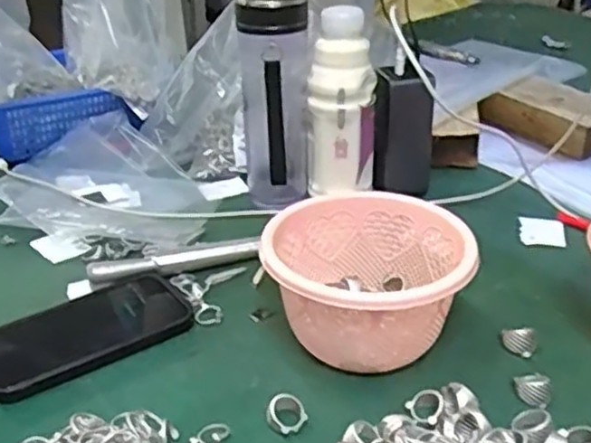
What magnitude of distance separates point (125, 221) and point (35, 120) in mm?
208

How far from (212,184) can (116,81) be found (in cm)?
18.3

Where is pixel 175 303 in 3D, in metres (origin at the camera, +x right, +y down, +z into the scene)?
(-0.099, 0.067, 0.584)

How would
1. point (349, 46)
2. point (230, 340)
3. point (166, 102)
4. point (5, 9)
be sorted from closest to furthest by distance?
point (230, 340) → point (349, 46) → point (166, 102) → point (5, 9)

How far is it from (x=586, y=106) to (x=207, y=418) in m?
0.605

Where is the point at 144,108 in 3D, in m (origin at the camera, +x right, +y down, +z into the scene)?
(-0.182, -0.137, 0.852)

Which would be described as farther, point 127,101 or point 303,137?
point 127,101

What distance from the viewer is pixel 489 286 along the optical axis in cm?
62.6

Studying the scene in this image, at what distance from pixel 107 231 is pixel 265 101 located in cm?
20.0

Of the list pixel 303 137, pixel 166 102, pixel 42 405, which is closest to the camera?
pixel 42 405

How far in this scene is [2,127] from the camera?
0.809 m

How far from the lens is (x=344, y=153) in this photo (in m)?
0.725

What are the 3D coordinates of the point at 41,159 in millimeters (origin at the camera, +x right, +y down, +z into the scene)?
(-308, -75, 854)

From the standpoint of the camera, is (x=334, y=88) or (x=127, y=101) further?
(x=127, y=101)

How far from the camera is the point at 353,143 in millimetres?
720

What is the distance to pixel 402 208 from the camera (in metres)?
0.572

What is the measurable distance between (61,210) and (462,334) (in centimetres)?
42.4

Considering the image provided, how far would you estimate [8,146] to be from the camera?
82.4 centimetres

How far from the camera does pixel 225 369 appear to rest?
20.63 inches

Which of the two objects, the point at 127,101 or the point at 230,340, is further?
the point at 127,101

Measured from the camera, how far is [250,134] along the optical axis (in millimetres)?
741

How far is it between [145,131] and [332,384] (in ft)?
1.505

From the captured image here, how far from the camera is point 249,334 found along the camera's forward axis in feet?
1.849
